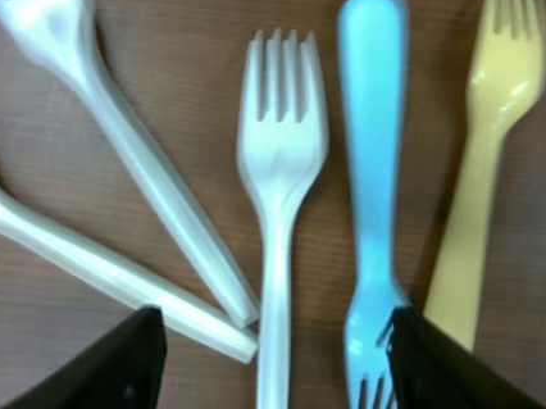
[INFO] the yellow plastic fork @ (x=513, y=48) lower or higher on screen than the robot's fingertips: higher
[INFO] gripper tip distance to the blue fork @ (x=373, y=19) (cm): 10
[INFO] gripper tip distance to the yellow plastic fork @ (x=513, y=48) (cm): 12
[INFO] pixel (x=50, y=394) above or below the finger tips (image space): below
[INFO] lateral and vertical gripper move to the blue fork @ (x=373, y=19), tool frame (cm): right 3, then up 6
